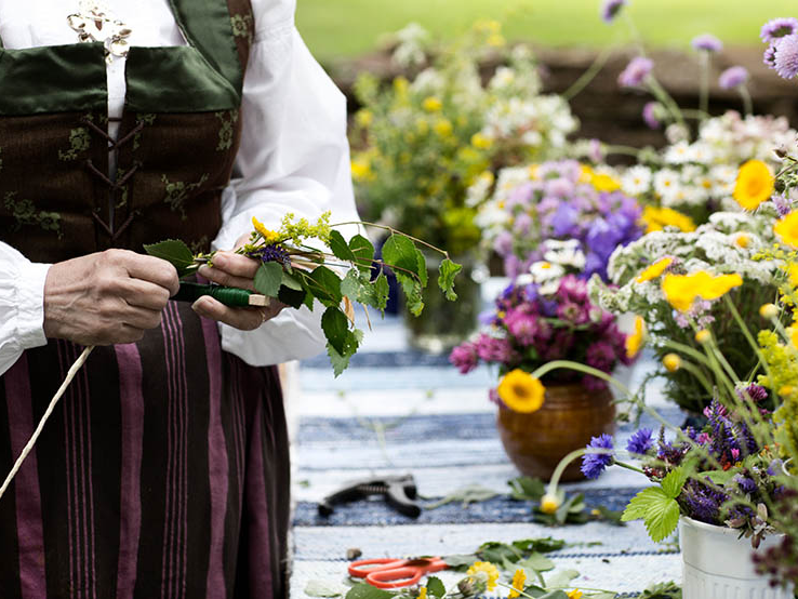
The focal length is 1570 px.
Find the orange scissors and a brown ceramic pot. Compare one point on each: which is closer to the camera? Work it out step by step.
Orange scissors: pixel (395, 571), depth ≈ 162.3 cm
Brown ceramic pot: pixel (556, 429), depth ≈ 191.5 cm
Compare the depths: 162.3 < 191.5
Answer: orange scissors
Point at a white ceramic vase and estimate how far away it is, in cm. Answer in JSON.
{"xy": [722, 564], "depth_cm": 130.1}
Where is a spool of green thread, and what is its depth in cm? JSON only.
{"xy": [221, 295], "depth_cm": 142.2}
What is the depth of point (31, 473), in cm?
146.9
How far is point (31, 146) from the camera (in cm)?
143.9
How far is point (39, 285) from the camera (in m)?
1.40
